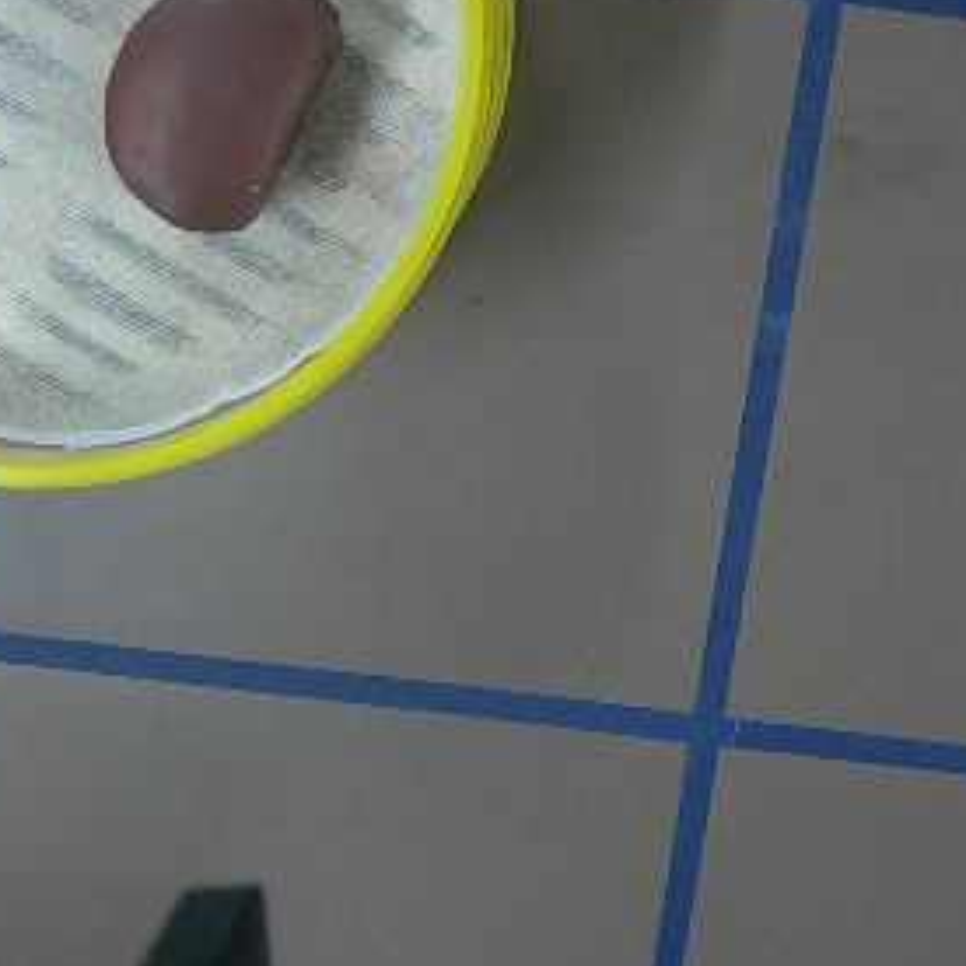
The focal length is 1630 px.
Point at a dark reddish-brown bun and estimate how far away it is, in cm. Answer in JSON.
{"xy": [218, 99], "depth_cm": 37.8}
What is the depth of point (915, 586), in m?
0.519
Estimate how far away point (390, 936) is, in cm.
53.4
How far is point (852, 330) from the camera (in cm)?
50.4
